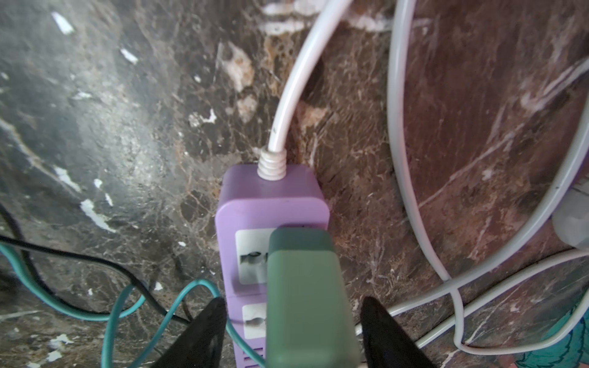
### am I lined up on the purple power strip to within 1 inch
No.

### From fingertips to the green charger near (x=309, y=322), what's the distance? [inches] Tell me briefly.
Distance is 1.6 inches.

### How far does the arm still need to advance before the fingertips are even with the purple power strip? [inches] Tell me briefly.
Still 0.4 inches.

